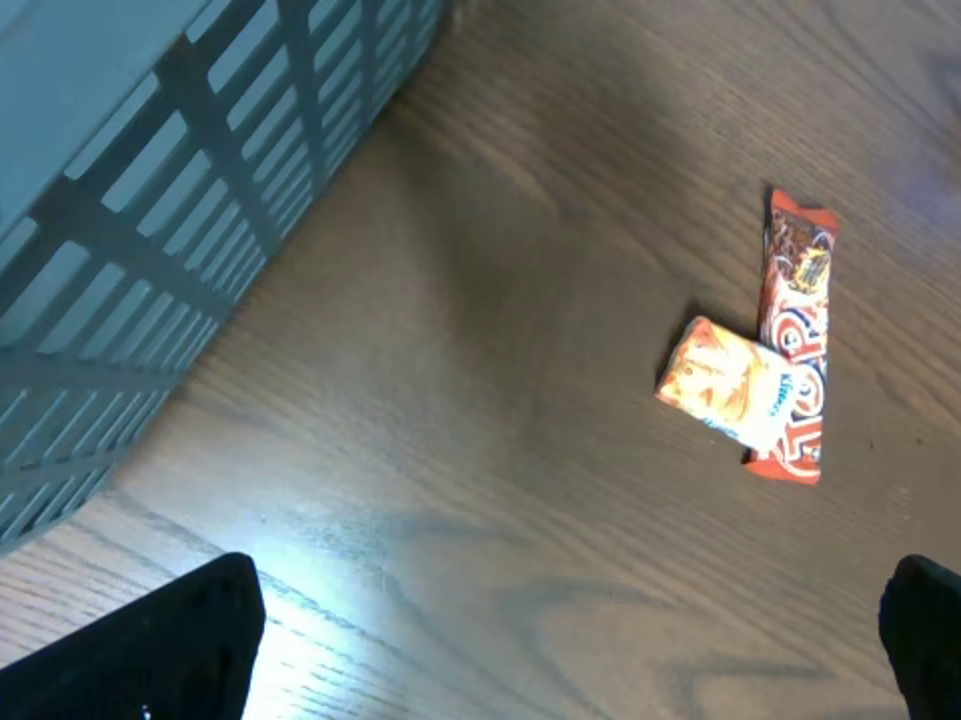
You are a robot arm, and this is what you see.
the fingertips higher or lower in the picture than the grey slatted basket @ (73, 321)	Lower
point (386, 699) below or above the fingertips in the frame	Below
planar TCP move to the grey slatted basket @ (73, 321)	Left by 13.2 cm, up by 0.6 cm
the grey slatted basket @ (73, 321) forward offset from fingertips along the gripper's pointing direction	8.9 cm
